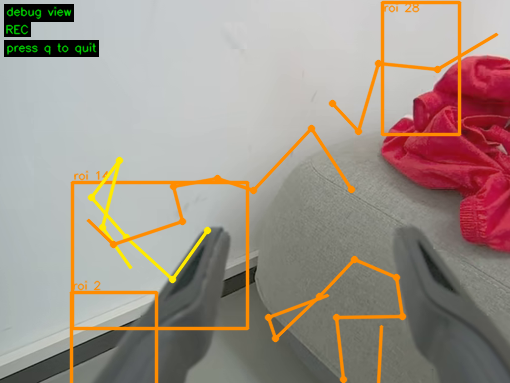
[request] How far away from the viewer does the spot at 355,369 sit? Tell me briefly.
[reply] Maybe 453 millimetres.
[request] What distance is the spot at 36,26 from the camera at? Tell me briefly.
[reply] About 390 millimetres.
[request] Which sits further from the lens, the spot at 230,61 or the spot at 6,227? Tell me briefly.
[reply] Farther: the spot at 230,61
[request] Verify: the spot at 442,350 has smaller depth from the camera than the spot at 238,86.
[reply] Yes
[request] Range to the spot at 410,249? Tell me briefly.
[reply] Roughly 89 millimetres.
